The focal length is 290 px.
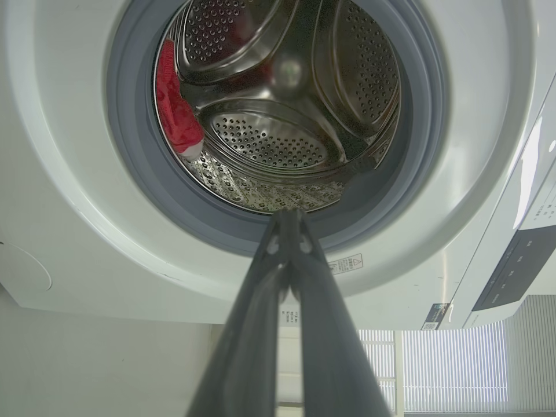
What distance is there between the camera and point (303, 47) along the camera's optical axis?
1.917 feet

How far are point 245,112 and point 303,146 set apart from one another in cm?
16.4

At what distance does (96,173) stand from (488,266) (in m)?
0.50

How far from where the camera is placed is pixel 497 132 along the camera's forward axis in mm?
265

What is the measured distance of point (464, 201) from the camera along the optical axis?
310 mm

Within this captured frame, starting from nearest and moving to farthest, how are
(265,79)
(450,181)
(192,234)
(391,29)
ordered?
(391,29) → (450,181) → (192,234) → (265,79)

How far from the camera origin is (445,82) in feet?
0.82

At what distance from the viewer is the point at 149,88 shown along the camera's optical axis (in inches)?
13.88

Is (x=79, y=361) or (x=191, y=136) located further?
(x=79, y=361)

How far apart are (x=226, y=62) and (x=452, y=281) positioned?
601 millimetres

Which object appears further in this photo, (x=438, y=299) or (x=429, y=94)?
(x=438, y=299)

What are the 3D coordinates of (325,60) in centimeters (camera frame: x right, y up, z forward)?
(10.1, 31.4, 59.0)

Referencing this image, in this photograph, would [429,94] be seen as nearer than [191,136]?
Yes

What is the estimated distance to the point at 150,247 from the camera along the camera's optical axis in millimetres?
404

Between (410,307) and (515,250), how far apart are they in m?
0.16

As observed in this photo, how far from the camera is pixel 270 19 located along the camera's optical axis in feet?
1.85

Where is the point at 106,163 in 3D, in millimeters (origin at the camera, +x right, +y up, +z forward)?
(-198, 52, 338)

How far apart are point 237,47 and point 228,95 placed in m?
0.10

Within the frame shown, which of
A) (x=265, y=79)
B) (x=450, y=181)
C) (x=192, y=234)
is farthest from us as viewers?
(x=265, y=79)

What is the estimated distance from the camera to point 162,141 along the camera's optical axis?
39.4 cm

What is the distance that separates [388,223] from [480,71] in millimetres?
185

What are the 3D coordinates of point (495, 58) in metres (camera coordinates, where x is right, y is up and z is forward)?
(0.193, 0.133, 0.233)

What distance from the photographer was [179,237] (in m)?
0.39
